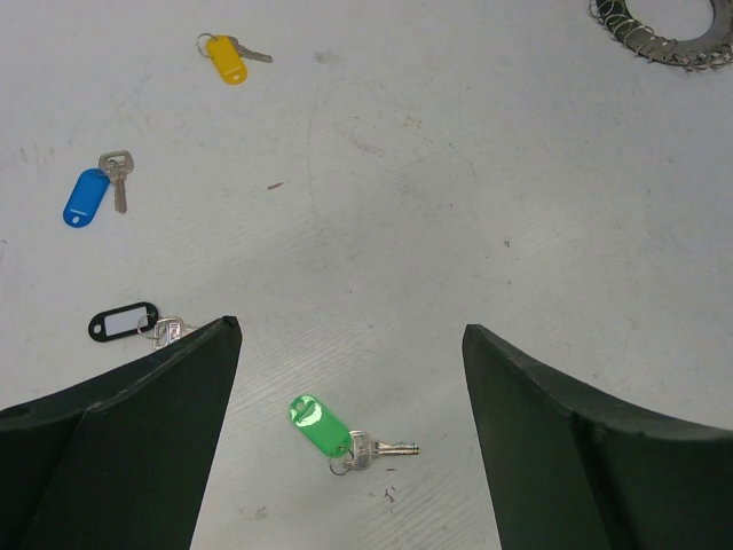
Query: After a vertical flip of this frame, where would the tiny silver key at <116, 165> appear: right or left?
Result: Left
Query: On a slide of this picture viewed from its reverse side, which way from the small silver key at <368, 449> is the tiny silver key at <116, 165>, left or right?
Result: Right
